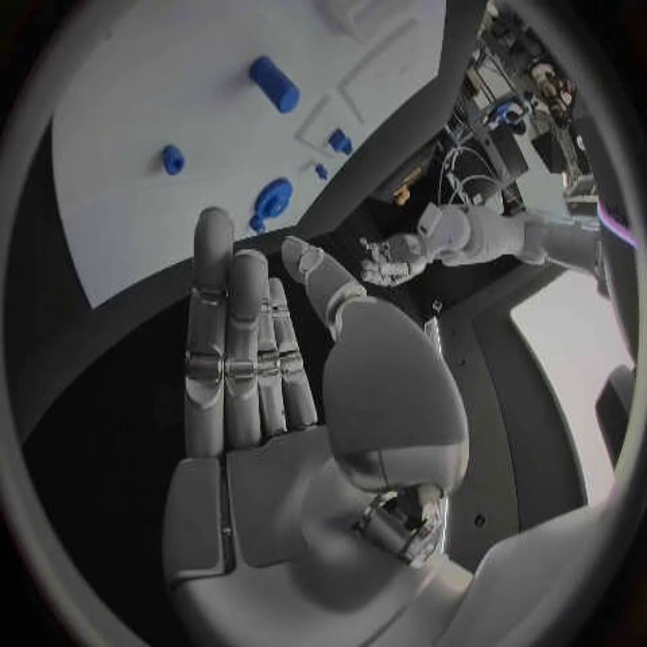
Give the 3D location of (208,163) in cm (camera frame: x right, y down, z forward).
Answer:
(-9.7, -11.3, 12.0)

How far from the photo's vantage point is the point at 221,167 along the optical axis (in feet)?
0.446

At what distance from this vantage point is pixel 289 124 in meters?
0.145

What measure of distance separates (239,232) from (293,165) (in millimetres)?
118

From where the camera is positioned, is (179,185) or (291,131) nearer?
(179,185)

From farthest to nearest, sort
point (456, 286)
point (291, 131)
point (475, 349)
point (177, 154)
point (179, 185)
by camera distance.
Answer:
point (456, 286) → point (475, 349) → point (291, 131) → point (179, 185) → point (177, 154)

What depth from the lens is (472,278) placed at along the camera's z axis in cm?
217.9

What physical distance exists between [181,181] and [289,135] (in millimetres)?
119

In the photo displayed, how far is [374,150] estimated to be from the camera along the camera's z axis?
1.081ft

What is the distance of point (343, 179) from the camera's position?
0.381 meters

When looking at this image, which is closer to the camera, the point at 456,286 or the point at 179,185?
the point at 179,185

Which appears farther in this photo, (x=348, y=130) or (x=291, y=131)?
(x=348, y=130)

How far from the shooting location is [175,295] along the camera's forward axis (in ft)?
0.854

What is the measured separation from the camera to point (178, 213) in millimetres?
136

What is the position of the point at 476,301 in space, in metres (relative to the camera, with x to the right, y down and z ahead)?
(2.367, -0.265, 2.115)

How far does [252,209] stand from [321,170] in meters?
0.111

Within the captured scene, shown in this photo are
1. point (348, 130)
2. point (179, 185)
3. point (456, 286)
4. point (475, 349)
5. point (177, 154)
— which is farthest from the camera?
point (456, 286)

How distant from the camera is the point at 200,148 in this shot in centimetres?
10.2

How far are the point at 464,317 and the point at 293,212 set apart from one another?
9.464 ft

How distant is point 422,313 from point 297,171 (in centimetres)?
338.8

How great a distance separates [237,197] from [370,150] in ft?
0.997

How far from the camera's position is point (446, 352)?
2.133m

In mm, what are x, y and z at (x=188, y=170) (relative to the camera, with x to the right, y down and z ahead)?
(-109, -103, 109)
